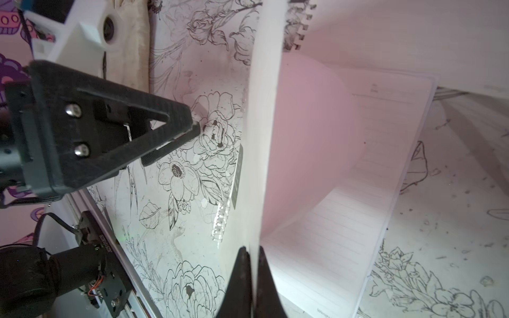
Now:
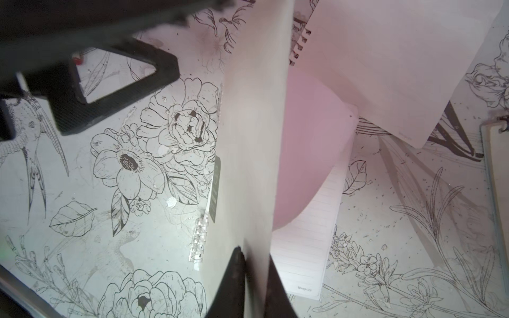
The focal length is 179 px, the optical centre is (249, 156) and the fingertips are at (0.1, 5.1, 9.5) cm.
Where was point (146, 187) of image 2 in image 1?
[187, 190]
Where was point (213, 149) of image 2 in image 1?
[232, 151]
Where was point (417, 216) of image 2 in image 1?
out of view
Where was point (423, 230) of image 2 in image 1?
out of view
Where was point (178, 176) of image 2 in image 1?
[207, 179]
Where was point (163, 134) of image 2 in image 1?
[196, 145]
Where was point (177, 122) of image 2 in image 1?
[204, 133]
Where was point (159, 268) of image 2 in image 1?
[199, 262]
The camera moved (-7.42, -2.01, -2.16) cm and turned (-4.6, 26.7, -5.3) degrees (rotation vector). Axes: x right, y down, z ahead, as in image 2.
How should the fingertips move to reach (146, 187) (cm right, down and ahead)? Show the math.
Match in image 1: (187, 190)
Lens distortion: small
Without the rotation = (187, 190) rotated by (4.6, -26.7, 5.3) degrees = (63, 172)
Shift in x = 63 - 146 = -83 px
Pixels from centre = 63 - 249 = -186 px
Depth = (focal length · move right - pixels from centre · move ahead) / shift = (179 · (-7.42) - (-186) · (-2.16)) / (-83) = (-1328.18 - 401.76) / (-83) = -1729.94 / (-83) = 20.8 cm
Right of the camera ≈ -12.0 cm
Down from the camera ≈ 3.4 cm
From the fingertips = (right, down, depth) - fingertips = (-12.0, 3.4, 20.8) - (0.1, 5.1, 9.5) = (-12.1, -1.7, 11.3) cm
Between the fingers? no
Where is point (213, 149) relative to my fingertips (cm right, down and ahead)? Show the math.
Match in image 1: (232, 151)
Lens distortion: small
Without the rotation = (232, 151) rotated by (4.6, -26.7, 5.3) degrees = (138, 128)
Shift in x = 138 - 213 = -75 px
Pixels from centre = 138 - 249 = -111 px
Depth = (focal length · move right - pixels from centre · move ahead) / shift = (179 · (-7.42) - (-111) · (-2.16)) / (-75) = (-1328.18 - 239.76) / (-75) = -1567.94 / (-75) = 20.9 cm
Right of the camera = (x - centre x) · depth / focal length = (213 - 249) · 20.9 / 179 = -4.2 cm
Down from the camera = (y - centre y) · depth / focal length = (149 - 156) · 20.9 / 179 = -0.8 cm
From the fingertips = (right, down, depth) - fingertips = (-4.2, -0.8, 20.9) - (0.1, 5.1, 9.5) = (-4.3, -5.9, 11.4) cm
Between the fingers? no
